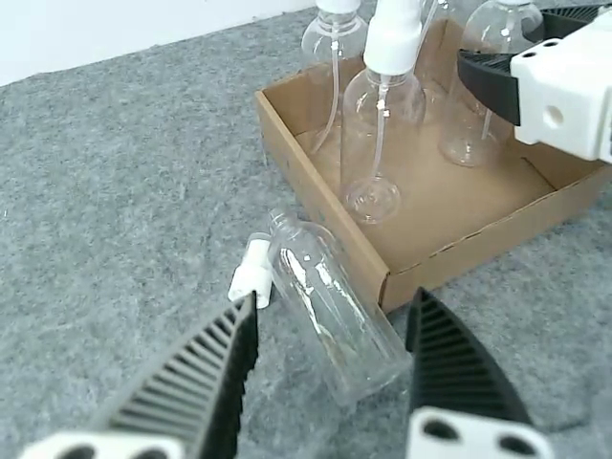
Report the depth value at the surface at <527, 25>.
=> 23.4 cm
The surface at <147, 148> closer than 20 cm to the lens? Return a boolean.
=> False
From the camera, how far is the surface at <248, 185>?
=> 29.5 cm
